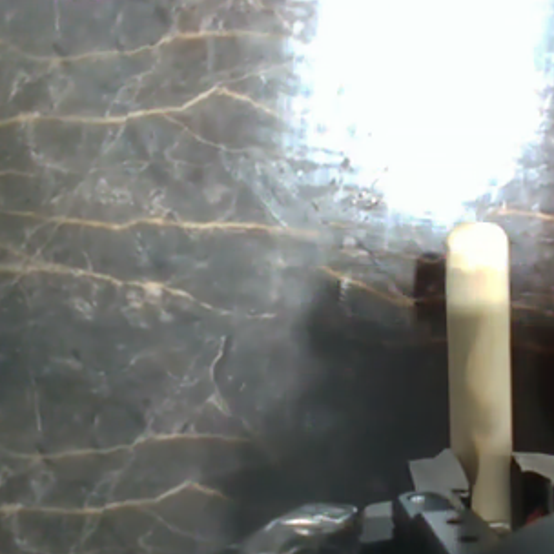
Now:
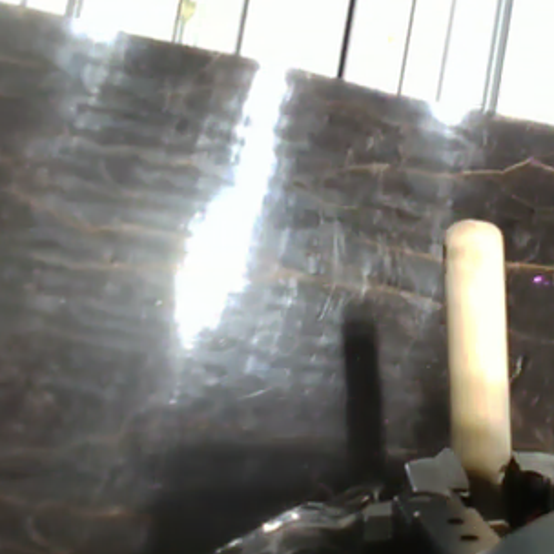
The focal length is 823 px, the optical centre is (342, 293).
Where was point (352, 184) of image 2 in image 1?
out of view
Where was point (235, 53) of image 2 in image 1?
out of view
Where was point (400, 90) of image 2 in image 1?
out of view
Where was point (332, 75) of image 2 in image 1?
out of view
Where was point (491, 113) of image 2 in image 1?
out of view
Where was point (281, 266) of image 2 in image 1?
out of view
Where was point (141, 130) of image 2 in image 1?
out of view
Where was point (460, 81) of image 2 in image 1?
out of view
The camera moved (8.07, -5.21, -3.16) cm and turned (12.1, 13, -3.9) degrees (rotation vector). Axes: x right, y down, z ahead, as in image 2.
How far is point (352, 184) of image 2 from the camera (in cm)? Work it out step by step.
Match in image 1: out of view, so can't triangulate
Estimated depth ≈ 36.1 cm
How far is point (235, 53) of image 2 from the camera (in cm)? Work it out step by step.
Match in image 1: out of view, so can't triangulate
Estimated depth ≈ 35.8 cm
